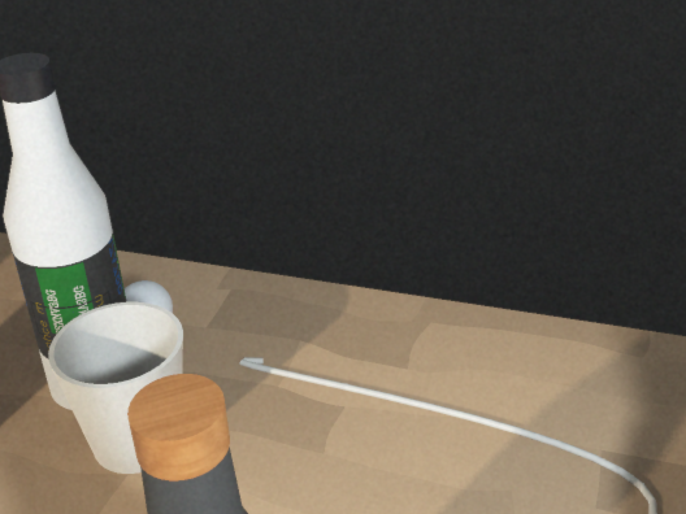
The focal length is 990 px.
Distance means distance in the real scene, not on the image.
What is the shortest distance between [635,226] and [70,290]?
1.552 meters

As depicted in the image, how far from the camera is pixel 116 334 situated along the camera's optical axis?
0.615 meters

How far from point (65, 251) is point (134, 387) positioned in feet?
0.303

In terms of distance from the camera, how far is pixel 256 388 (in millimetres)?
658

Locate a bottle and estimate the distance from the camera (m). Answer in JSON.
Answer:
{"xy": [52, 210], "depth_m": 0.566}

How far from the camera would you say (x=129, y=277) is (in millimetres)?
769

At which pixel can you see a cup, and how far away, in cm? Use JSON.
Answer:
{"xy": [114, 357], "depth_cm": 62.1}

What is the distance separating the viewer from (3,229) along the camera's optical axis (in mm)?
2048

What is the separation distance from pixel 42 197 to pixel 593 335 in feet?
1.237

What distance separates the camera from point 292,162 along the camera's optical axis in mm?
2225

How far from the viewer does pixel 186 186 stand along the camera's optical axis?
216.0 centimetres

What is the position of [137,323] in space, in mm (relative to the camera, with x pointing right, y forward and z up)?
(-127, 613, -41)

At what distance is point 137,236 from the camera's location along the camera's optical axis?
2.002 m

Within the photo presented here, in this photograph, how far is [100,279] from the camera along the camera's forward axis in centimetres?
60.2

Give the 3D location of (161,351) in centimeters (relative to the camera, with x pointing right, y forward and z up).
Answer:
(-11.2, 61.5, -5.8)
